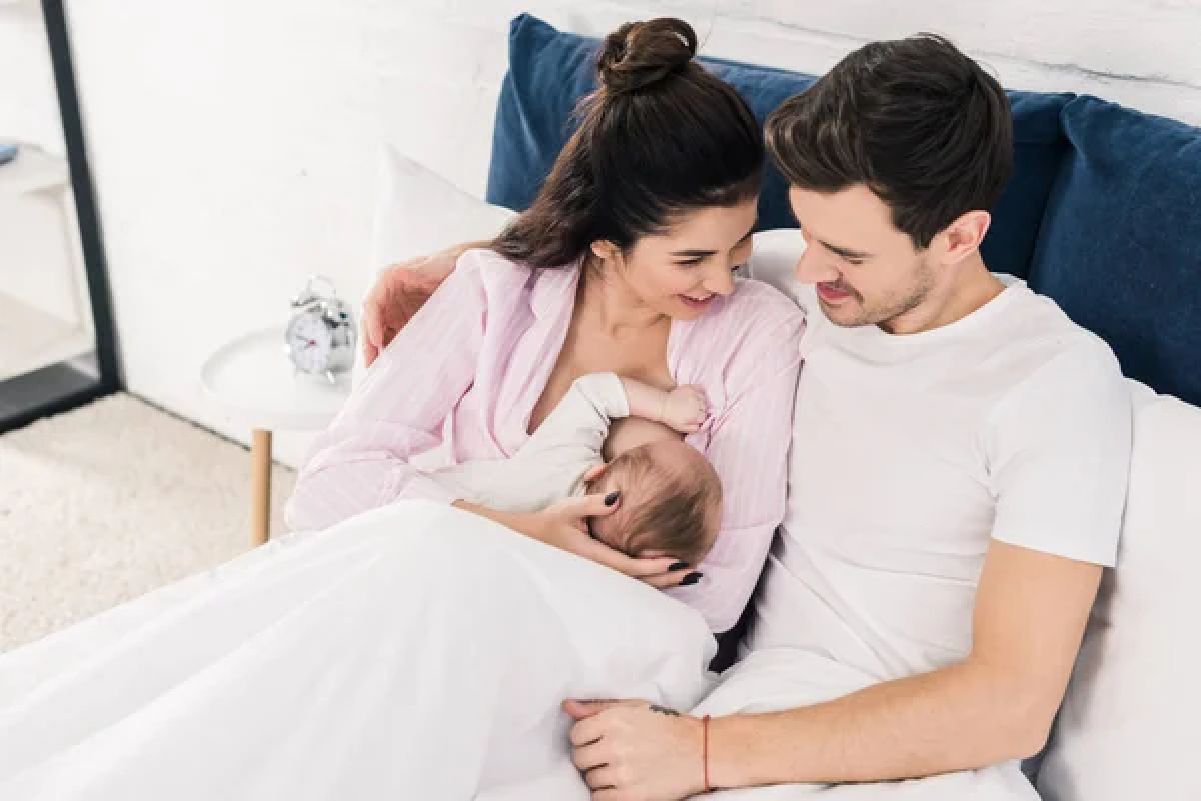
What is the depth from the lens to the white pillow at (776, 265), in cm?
147.2
